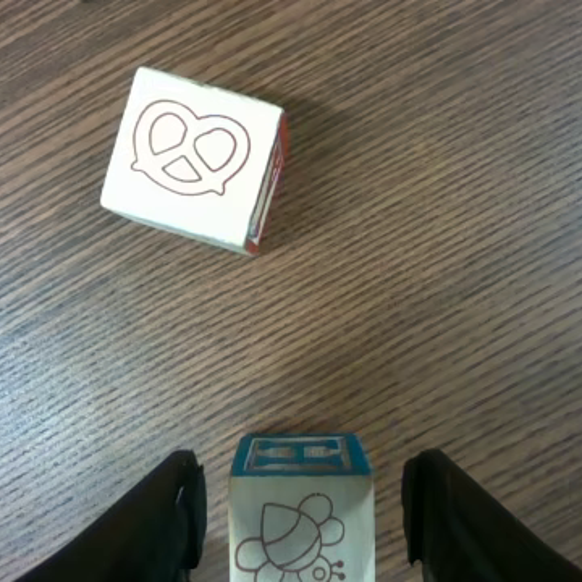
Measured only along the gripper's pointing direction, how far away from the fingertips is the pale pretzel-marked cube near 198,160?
1.4 inches ahead.
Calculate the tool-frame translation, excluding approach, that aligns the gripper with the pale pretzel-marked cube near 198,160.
The alignment correction needed for the pale pretzel-marked cube near 198,160 in the tool frame is 0.9 inches left and 2.0 inches up.
